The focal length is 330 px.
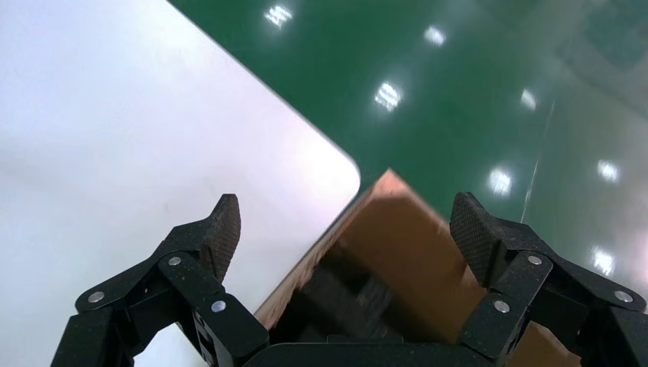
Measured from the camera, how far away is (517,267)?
0.096m

